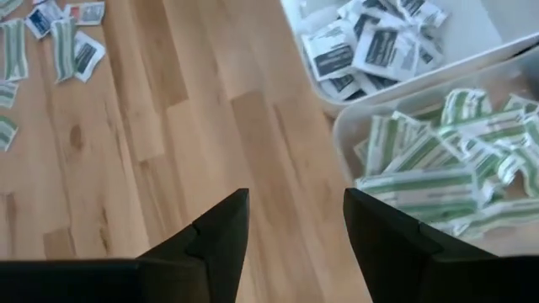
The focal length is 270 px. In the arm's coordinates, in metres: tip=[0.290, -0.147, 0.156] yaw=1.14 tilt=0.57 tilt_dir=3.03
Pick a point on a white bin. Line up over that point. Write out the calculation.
White bin: at (491, 26)
Going straight down, the gripper lands at: (318, 199)
Offset right in the image ~ 0.166 m
Offset up in the image ~ 0.159 m
Image right, in the arm's axes = (cos(yaw), sin(yaw)) = (cos(1.14), sin(1.14)) = (0.418, 0.909)
Image up, in the arm's axes = (-sin(yaw), cos(yaw)) = (-0.909, 0.418)
Move = offset right * image right + offset up * image up = 0.166 * (0.418, 0.909) + 0.159 * (-0.909, 0.418) = (-0.075, 0.217) m
New position = tip + move = (0.290, -0.147) + (-0.075, 0.217) = (0.215, 0.070) m
Length of the move = sqrt((-0.075)**2 + 0.217**2) = 0.230 m
Already lined up (within 0.02 m)? 0.230 >= 0.02, so no
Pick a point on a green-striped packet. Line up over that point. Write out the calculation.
Green-striped packet: at (62, 26)
Going straight down, the gripper lands at: (318, 199)
Offset right in the image ~ -0.324 m
Offset up in the image ~ 0.223 m
Image right, in the arm's axes = (cos(yaw), sin(yaw)) = (cos(1.14), sin(1.14)) = (0.418, 0.909)
Image up, in the arm's axes = (-sin(yaw), cos(yaw)) = (-0.909, 0.418)
Move = offset right * image right + offset up * image up = -0.324 * (0.418, 0.909) + 0.223 * (-0.909, 0.418) = (-0.338, -0.201) m
New position = tip + move = (0.290, -0.147) + (-0.338, -0.201) = (-0.048, -0.348) m
Length of the move = sqrt((-0.338)**2 + (-0.201)**2) = 0.393 m
Already lined up (within 0.02 m)? 0.393 >= 0.02, so no
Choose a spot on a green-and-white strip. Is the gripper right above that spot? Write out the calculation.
Green-and-white strip: at (8, 126)
Going straight down, the gripper lands at: (318, 199)
Offset right in the image ~ -0.391 m
Offset up in the image ~ 0.092 m
Image right, in the arm's axes = (cos(yaw), sin(yaw)) = (cos(1.14), sin(1.14)) = (0.418, 0.909)
Image up, in the arm's axes = (-sin(yaw), cos(yaw)) = (-0.909, 0.418)
Move = offset right * image right + offset up * image up = -0.391 * (0.418, 0.909) + 0.092 * (-0.909, 0.418) = (-0.247, -0.317) m
New position = tip + move = (0.290, -0.147) + (-0.247, -0.317) = (0.043, -0.464) m
Length of the move = sqrt((-0.247)**2 + (-0.317)**2) = 0.402 m
Lined up (within 0.02 m)? 0.402 >= 0.02, so no
